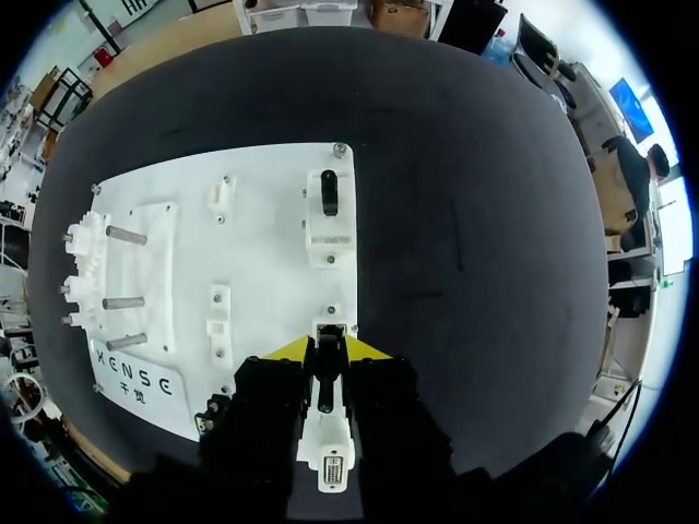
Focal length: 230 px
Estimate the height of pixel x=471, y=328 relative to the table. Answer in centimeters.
0.0
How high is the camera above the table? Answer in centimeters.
15.8
